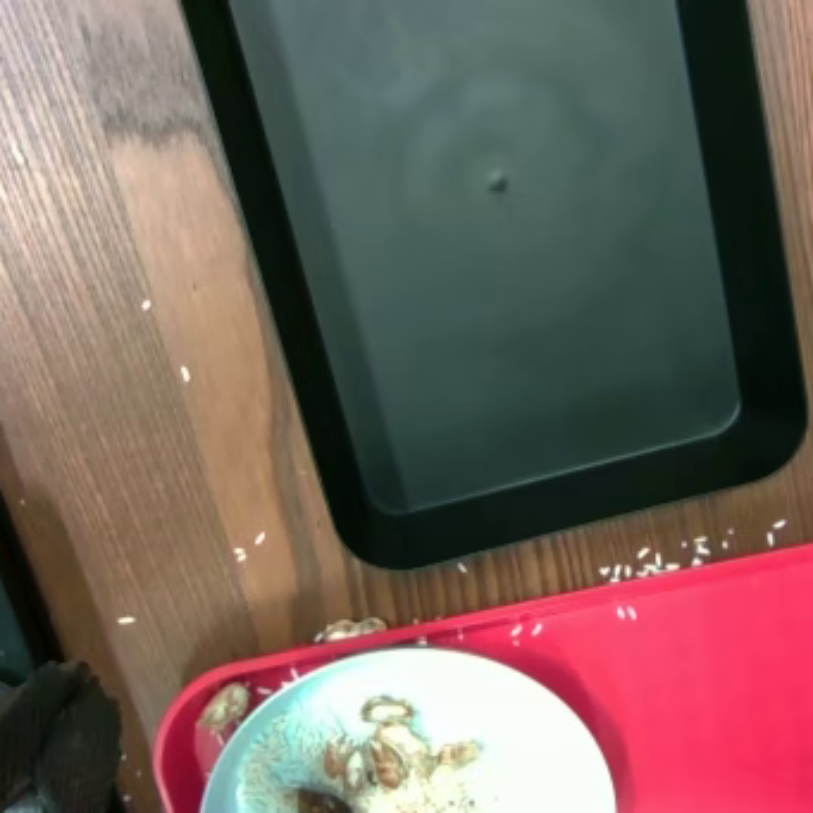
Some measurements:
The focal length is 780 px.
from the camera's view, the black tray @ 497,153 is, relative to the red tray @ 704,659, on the left.
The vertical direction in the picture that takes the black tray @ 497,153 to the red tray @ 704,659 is down.
